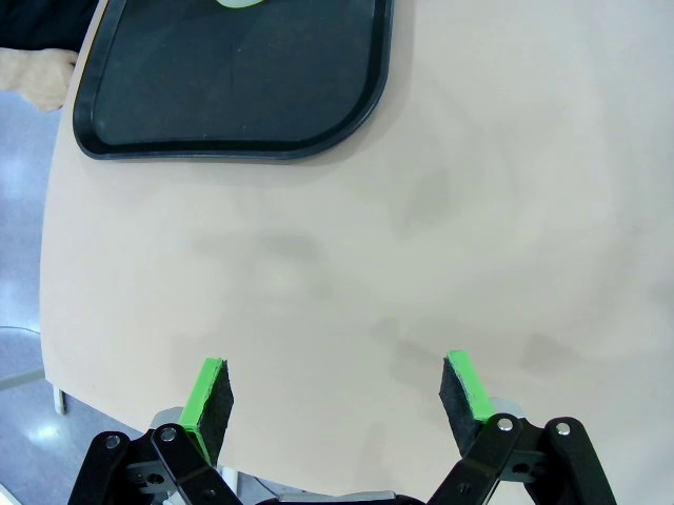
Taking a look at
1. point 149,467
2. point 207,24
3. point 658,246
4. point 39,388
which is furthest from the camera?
point 39,388

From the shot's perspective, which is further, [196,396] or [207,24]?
[207,24]

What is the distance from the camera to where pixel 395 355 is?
0.216m

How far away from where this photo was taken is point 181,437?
0.090m

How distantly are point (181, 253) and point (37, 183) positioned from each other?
177.6 cm

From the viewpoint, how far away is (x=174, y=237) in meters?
0.249

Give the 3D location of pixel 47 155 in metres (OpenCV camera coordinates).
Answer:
(-1.347, -0.485, 1.369)

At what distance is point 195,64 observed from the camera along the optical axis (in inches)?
9.54

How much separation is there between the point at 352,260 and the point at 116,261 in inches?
7.29

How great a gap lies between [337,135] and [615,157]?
6.76 inches

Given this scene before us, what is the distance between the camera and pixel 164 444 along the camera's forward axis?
0.285 ft

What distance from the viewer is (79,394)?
0.923 ft

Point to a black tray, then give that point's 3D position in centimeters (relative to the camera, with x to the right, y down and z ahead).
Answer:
(233, 95), at (-7.0, -11.1, 23.5)

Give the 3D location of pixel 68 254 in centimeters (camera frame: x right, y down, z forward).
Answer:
(-23.5, -0.4, 27.8)

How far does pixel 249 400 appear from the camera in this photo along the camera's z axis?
0.782ft

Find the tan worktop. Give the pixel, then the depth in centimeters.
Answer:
(421, 210), 21.1 centimeters

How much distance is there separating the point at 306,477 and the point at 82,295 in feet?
0.765

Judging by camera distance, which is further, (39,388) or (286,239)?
(39,388)

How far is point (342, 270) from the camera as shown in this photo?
0.222 meters

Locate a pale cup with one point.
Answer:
(244, 3)
